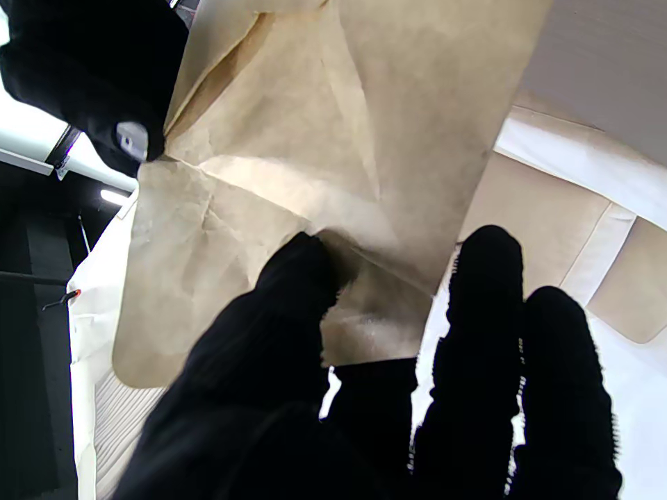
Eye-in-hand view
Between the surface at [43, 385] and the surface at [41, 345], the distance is 0.254 meters.
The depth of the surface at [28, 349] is 2.358 meters.
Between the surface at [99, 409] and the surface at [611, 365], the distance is 0.994 meters.
